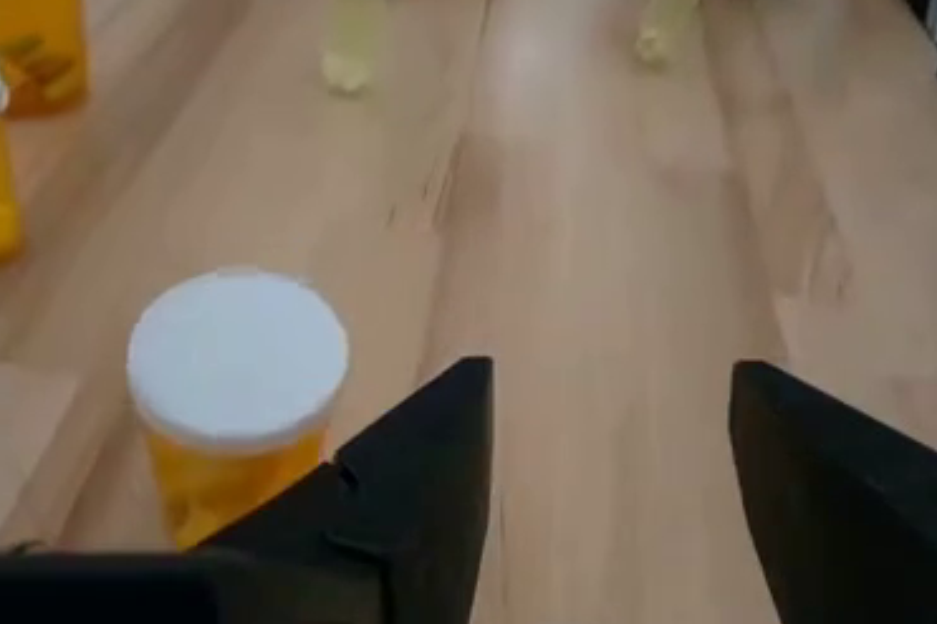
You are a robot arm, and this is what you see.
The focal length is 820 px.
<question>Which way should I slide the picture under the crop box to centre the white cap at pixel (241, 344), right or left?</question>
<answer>right</answer>
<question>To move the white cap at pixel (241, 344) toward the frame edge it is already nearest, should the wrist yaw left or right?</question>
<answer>right</answer>
